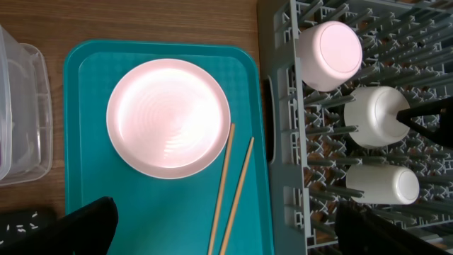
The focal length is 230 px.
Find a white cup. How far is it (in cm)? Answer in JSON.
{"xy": [387, 183], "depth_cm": 35.5}
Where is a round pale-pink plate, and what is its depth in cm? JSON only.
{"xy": [168, 120], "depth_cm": 36.9}
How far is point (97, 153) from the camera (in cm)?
33.7
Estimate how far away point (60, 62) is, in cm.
33.6
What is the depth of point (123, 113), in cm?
34.9
